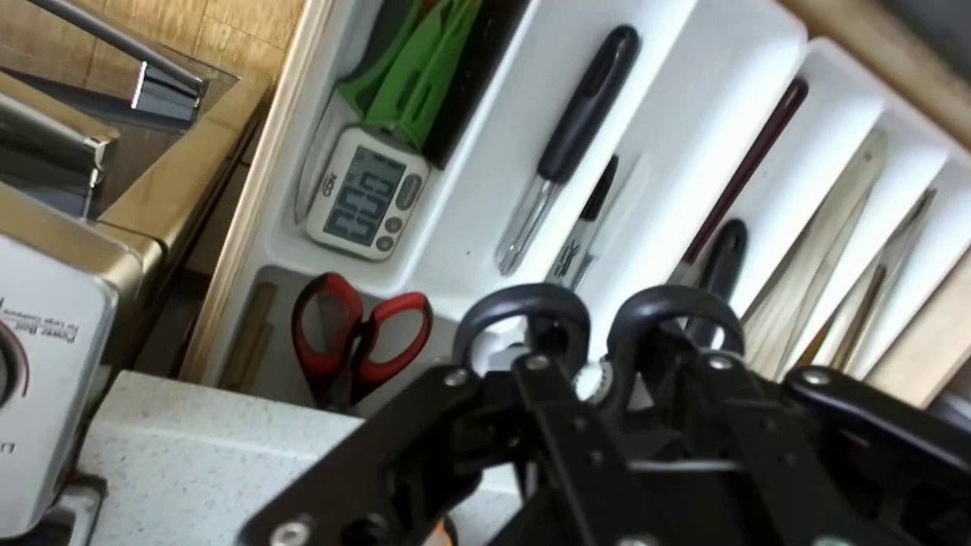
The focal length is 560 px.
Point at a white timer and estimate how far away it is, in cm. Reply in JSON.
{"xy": [375, 173], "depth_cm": 36.4}
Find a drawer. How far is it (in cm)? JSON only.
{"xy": [726, 50], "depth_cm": 40.2}
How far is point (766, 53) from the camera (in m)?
0.393
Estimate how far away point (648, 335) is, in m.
0.144
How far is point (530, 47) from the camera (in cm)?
36.1
